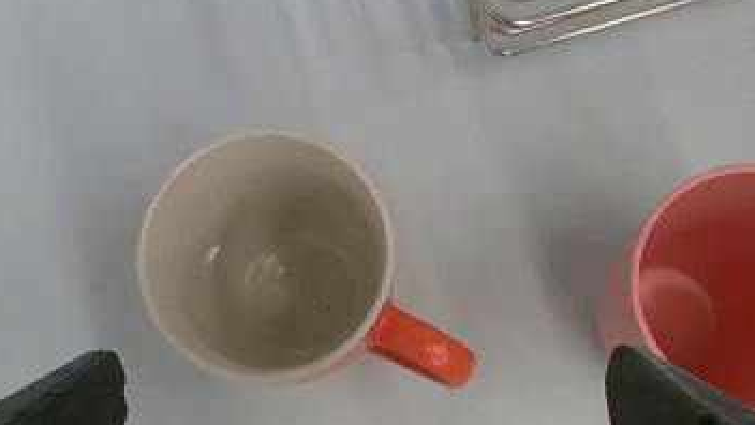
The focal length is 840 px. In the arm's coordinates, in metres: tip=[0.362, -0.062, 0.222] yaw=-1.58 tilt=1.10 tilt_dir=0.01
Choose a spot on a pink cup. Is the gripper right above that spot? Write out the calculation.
Pink cup: at (753, 282)
Going straight down, the gripper lands at: (397, 418)
Offset right in the picture ~ 0.138 m
Offset up in the picture ~ 0.047 m
Picture right, in the arm's axes = (cos(yaw), sin(yaw)) = (cos(-1.58), sin(-1.58)) = (-0.009, -1.000)
Picture up, in the arm's axes = (-sin(yaw), cos(yaw)) = (1.000, -0.009)
Move = offset right * picture right + offset up * picture up = 0.138 * (-0.009, -1.000) + 0.047 * (1.000, -0.009) = (0.046, -0.138) m
Goal = tip + move = (0.362, -0.062) + (0.046, -0.138) = (0.408, -0.200) m
Length of the move = sqrt(0.046**2 + (-0.138)**2) = 0.145 m
Lined up (within 0.02 m)? 0.145 >= 0.02, so no
